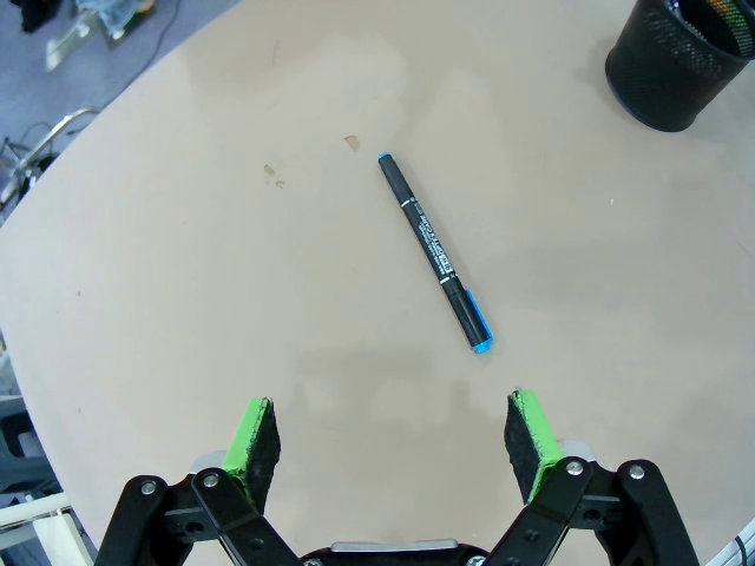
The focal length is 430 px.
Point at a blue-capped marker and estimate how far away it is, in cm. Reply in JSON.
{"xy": [460, 297], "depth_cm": 23.7}
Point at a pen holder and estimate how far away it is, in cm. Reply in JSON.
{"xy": [680, 50], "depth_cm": 16.2}
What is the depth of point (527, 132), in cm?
24.9
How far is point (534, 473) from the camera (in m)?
0.107
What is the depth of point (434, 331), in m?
0.245
